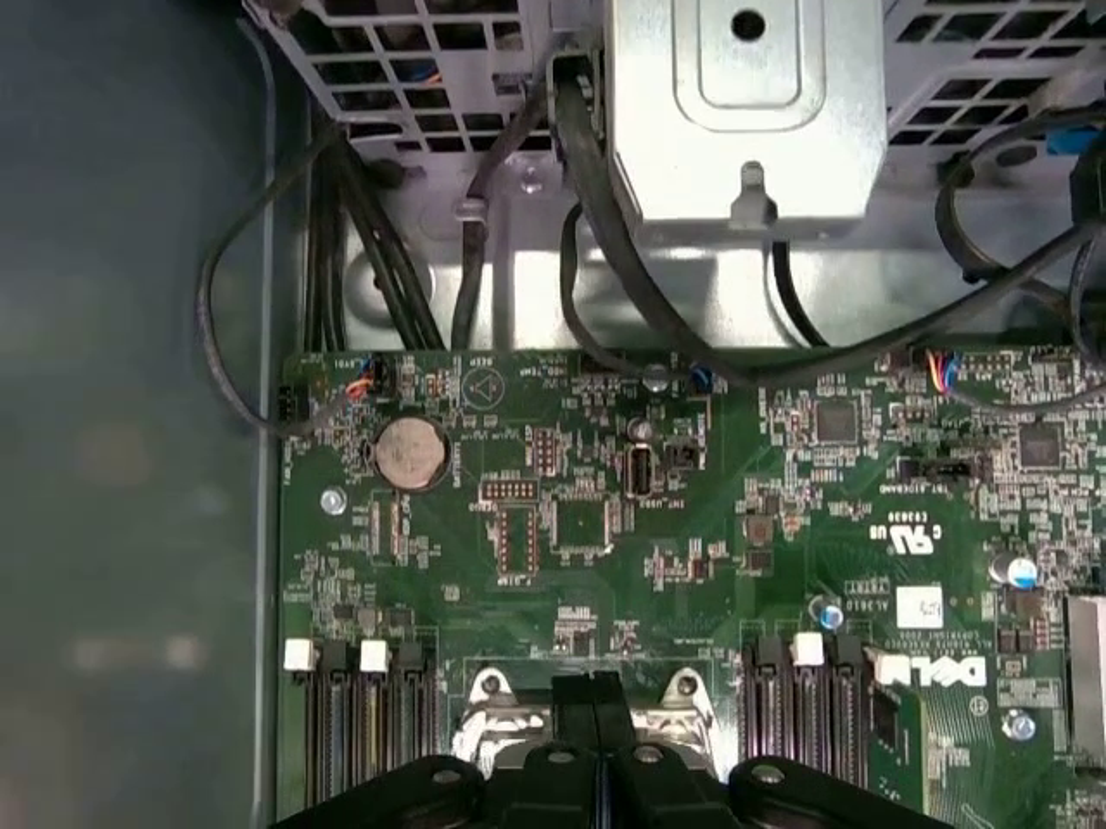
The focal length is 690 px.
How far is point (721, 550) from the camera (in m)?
0.20
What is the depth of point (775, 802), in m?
0.10
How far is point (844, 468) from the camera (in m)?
0.20
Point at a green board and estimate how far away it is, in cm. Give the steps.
Pixel: (565, 544)
Endpoints: (279, 582), (1067, 595)
Size in the image = √((1067 − 279)² + (595 − 582)²) = 788 px
Actual size ≈ 22.6 cm
Distance = focal length × actual size / size in the image = 690 × 22.6 / 788 = 19.8 cm
